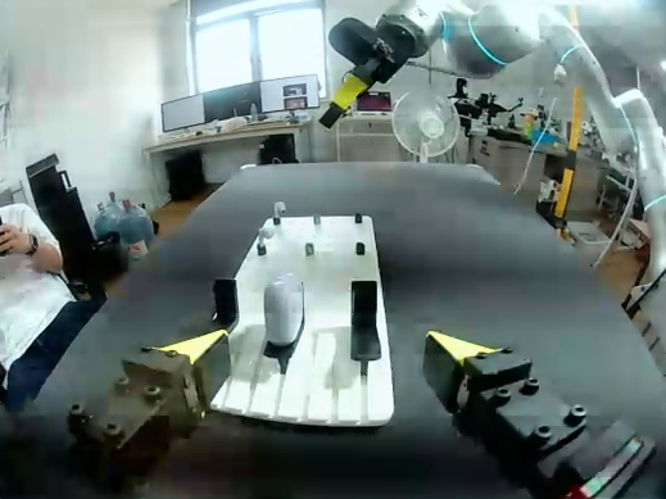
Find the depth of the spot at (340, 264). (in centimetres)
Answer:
Approximately 30.0 cm
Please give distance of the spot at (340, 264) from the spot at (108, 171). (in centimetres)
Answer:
Approximately 269.7 cm
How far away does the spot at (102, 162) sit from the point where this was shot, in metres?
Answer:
Approximately 1.702 m
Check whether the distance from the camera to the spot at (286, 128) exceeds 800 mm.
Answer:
Yes
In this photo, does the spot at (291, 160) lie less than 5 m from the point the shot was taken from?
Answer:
Yes
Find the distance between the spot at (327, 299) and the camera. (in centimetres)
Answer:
Approximately 25.3 cm
